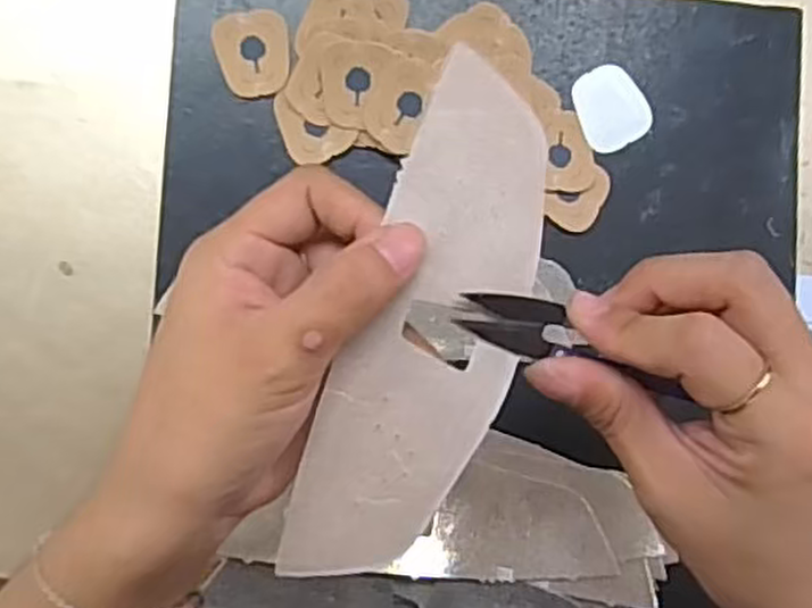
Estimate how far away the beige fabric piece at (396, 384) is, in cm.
27.2
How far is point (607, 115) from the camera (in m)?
0.419
